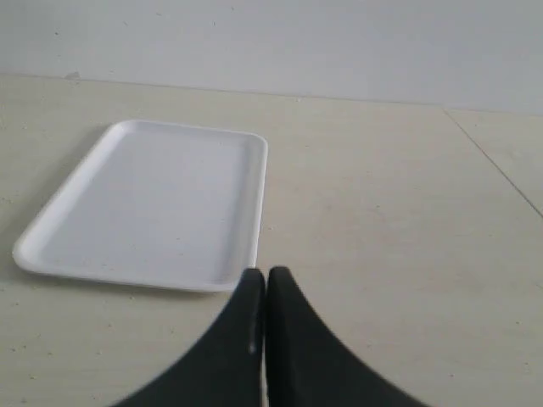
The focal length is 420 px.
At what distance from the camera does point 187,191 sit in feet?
1.44

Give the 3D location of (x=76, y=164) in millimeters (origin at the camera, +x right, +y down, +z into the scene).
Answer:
(-210, -24, 457)

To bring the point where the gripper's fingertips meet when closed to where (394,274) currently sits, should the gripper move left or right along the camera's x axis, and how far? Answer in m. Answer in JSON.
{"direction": "right", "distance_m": 0.112}

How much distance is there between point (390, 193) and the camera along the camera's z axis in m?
0.48

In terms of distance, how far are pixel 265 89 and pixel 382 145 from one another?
213 mm

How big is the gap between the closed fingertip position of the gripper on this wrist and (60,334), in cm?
23.6

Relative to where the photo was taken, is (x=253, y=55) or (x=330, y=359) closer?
(x=330, y=359)

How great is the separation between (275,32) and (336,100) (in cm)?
14.8

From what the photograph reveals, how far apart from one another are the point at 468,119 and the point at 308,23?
300 mm

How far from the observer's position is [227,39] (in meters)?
0.62

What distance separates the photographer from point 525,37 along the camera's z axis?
64.8 cm

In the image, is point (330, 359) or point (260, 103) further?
point (260, 103)

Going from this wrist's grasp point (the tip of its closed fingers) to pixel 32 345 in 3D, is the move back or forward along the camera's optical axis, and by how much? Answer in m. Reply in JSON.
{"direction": "forward", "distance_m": 0.163}

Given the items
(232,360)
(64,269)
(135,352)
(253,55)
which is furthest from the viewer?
(253,55)

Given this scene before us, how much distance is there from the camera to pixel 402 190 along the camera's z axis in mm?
488

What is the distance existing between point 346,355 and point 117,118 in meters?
0.53

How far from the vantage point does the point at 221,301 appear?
33.0 cm

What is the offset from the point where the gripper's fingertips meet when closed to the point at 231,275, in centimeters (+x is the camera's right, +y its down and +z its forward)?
(-3.2, 4.3, 23.2)

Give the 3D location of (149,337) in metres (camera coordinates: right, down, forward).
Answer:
(-0.085, 0.108, 0.298)

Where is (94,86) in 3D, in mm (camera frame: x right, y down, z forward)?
(-259, -146, 622)

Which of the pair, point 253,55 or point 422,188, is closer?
point 422,188

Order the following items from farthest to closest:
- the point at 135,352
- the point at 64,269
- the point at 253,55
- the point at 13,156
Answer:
the point at 253,55 → the point at 13,156 → the point at 64,269 → the point at 135,352

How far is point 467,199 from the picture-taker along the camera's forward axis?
1.595ft

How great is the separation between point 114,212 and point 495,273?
360 mm

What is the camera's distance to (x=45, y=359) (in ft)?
0.91

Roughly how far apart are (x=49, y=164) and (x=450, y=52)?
58.2 centimetres

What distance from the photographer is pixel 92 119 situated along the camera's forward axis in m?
0.54
